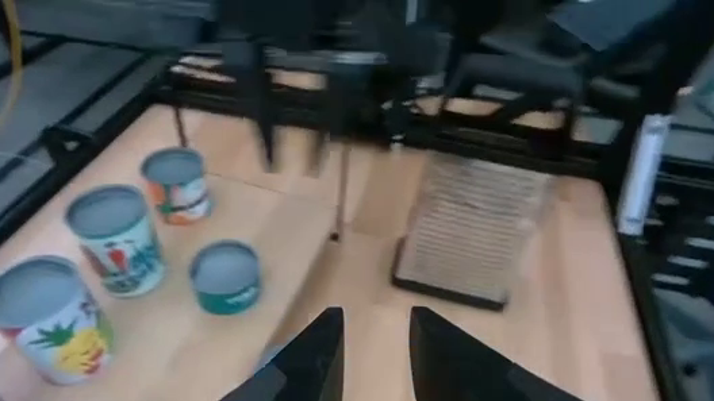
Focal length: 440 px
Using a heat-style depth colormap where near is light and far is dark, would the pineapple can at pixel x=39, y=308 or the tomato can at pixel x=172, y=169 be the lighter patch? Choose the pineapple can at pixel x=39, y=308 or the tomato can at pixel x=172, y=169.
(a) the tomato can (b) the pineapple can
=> (b)
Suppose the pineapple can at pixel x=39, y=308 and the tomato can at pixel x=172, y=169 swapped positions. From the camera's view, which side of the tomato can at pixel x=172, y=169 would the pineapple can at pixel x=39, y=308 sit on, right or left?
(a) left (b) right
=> (b)
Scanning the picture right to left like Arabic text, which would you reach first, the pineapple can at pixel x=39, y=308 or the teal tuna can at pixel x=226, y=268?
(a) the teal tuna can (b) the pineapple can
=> (a)
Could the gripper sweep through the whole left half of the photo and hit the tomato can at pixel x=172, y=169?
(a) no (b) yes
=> (b)
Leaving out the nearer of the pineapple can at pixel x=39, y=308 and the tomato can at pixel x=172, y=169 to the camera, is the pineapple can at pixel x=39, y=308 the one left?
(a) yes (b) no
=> (b)
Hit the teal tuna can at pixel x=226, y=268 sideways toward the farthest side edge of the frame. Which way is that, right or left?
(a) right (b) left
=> (a)
